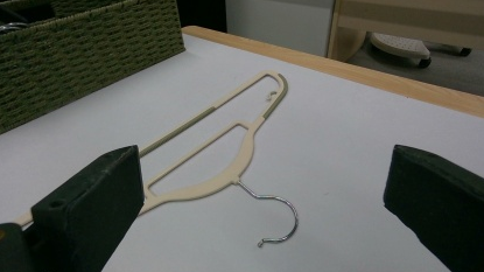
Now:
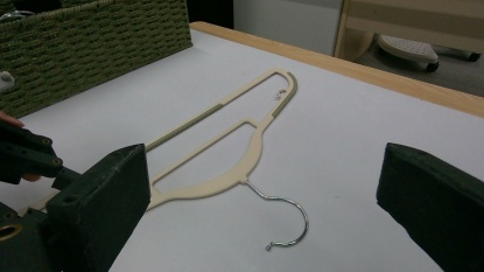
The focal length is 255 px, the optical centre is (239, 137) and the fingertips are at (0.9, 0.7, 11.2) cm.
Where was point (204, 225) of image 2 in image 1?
[197, 225]
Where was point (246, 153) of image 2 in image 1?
[238, 154]
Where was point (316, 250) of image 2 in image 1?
[308, 245]
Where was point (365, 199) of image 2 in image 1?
[356, 195]
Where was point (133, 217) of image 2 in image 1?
[125, 221]
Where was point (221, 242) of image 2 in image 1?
[214, 240]
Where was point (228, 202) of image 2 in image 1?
[220, 202]
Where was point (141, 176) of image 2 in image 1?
[134, 179]
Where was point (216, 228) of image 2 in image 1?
[209, 227]
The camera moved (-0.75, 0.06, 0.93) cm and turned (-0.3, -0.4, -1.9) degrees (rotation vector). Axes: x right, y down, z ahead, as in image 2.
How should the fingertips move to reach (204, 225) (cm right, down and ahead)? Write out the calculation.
Match in image 1: (197, 225)
Lens distortion: small
With the camera's turn undone = (197, 225) rotated by (0.3, 0.4, 1.9) degrees = (196, 222)
Parallax in x = 196 - 204 = -8 px, too small to triangulate
Estimated depth ≈ 22.5 cm
Right of the camera = (x - centre x) · depth / focal length = (204 - 239) · 22.5 / 255 = -3.1 cm
Down from the camera = (y - centre y) · depth / focal length = (225 - 137) · 22.5 / 255 = 7.8 cm
Offset = (right, down, depth) - fingertips = (-3.1, 7.8, 22.5) - (0.9, 0.7, 11.2) = (-4.0, 7.1, 11.3) cm
Between the fingers? no
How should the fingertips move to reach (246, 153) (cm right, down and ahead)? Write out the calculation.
Match in image 1: (238, 154)
Lens distortion: small
With the camera's turn undone = (238, 154) rotated by (0.3, 0.4, 1.9) degrees = (239, 153)
Parallax in x = 239 - 246 = -7 px, too small to triangulate
Estimated depth ≈ 28.7 cm
Right of the camera = (x - centre x) · depth / focal length = (246 - 239) · 28.7 / 255 = 0.8 cm
Down from the camera = (y - centre y) · depth / focal length = (153 - 137) · 28.7 / 255 = 1.8 cm
Offset = (right, down, depth) - fingertips = (0.8, 1.8, 28.7) - (0.9, 0.7, 11.2) = (-0.1, 1.1, 17.5) cm
Between the fingers? no
